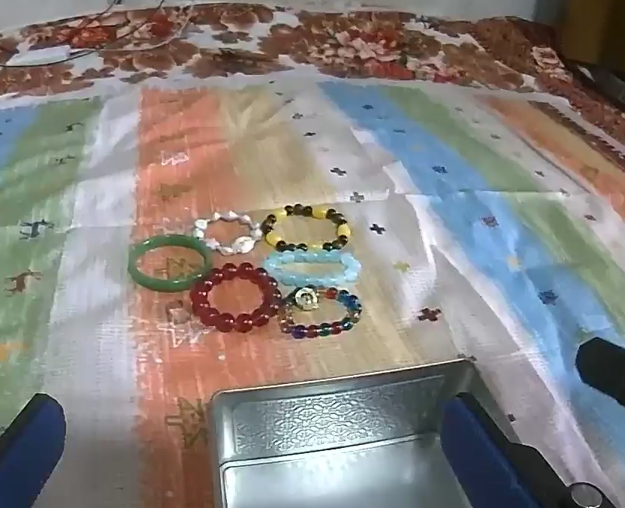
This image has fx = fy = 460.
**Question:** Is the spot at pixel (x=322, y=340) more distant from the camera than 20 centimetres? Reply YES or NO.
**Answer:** YES

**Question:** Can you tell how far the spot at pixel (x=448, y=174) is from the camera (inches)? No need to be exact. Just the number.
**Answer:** 22

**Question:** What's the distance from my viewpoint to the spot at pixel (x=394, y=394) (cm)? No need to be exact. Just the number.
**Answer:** 24

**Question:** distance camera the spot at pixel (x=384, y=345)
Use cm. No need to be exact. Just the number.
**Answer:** 34

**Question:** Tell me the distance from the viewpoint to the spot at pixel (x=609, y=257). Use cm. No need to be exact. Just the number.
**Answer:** 47

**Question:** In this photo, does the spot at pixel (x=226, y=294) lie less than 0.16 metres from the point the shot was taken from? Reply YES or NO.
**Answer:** NO

